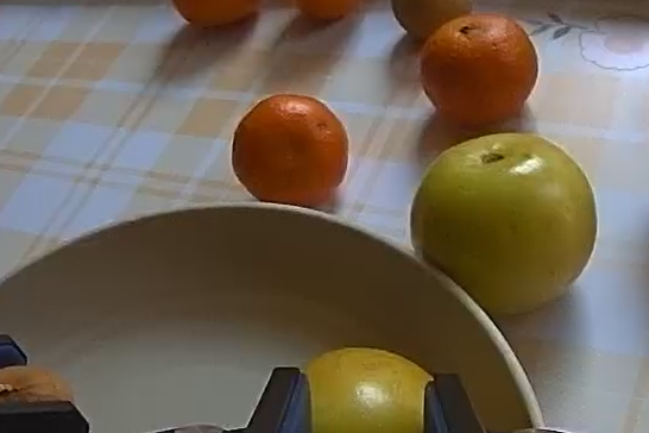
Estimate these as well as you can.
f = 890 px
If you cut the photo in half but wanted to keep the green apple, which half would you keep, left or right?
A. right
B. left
A. right
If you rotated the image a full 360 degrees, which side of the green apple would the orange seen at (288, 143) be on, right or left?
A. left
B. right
A. left
